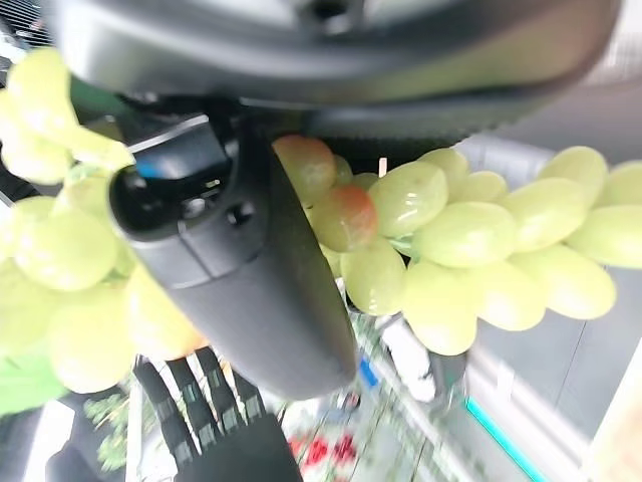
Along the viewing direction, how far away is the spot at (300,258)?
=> The camera is 7cm from the spot at (300,258).
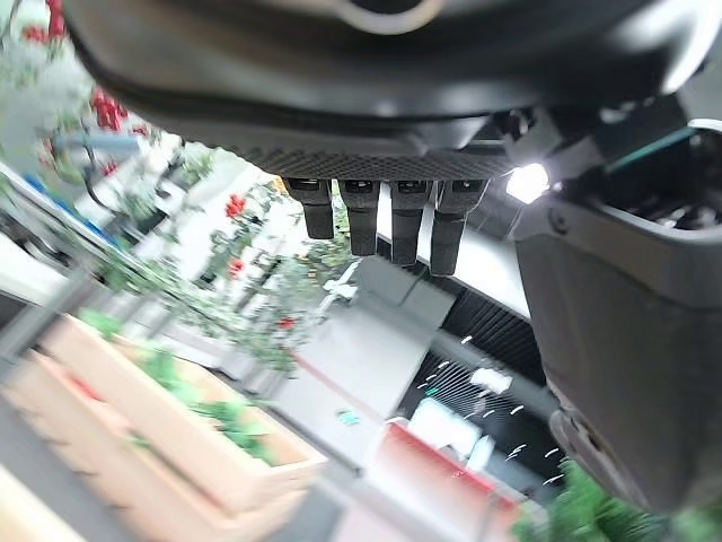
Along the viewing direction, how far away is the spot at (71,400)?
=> The camera is 50cm from the spot at (71,400).
